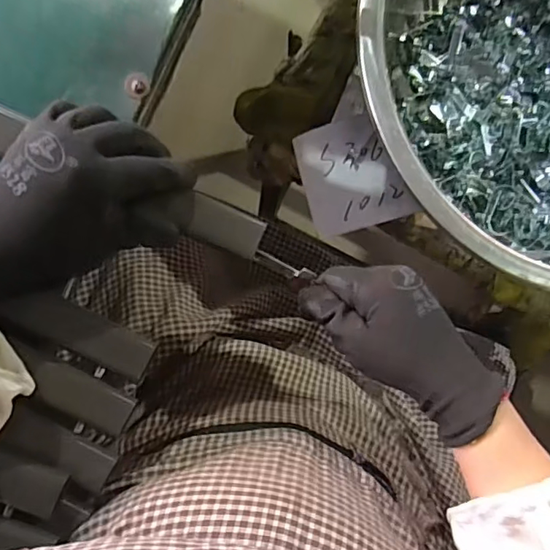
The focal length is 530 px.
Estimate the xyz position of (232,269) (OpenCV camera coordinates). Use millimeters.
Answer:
(-50, -2, 640)

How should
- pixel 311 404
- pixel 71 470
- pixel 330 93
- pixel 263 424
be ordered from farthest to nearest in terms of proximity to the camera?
pixel 330 93 → pixel 311 404 → pixel 263 424 → pixel 71 470

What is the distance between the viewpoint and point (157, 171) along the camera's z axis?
0.321m

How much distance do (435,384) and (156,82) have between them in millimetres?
271

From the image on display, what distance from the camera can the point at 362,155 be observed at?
51.1cm

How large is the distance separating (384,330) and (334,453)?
0.110 m

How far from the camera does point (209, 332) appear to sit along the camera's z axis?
19.63 inches

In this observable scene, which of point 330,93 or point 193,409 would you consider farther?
point 330,93

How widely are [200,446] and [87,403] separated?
0.086m

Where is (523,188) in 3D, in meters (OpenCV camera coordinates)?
(0.230, -0.076, 0.496)

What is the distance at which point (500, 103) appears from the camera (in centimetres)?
49.0

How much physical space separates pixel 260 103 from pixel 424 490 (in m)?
0.383

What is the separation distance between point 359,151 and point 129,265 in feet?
0.799

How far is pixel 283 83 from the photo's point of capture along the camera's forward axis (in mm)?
536

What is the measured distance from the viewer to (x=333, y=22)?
0.531 meters

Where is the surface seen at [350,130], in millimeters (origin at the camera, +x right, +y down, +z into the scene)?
(71, -129, 512)

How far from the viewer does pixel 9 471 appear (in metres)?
0.309

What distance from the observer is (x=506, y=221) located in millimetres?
503

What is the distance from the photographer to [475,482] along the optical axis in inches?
12.77

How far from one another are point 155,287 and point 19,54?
212mm

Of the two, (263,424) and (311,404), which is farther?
(311,404)

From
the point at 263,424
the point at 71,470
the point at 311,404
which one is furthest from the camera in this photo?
the point at 311,404
